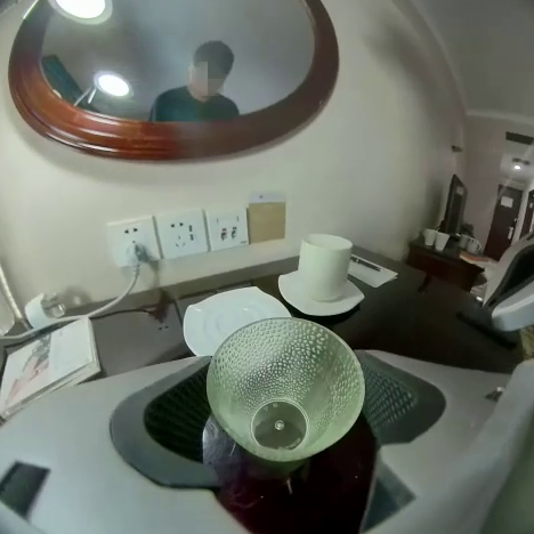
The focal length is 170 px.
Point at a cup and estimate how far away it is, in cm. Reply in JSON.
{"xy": [324, 253], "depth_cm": 24.0}
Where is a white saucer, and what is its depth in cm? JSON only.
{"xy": [212, 320], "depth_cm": 22.7}
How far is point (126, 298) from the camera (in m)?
0.274
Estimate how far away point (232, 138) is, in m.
0.276
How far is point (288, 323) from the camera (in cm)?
9.5
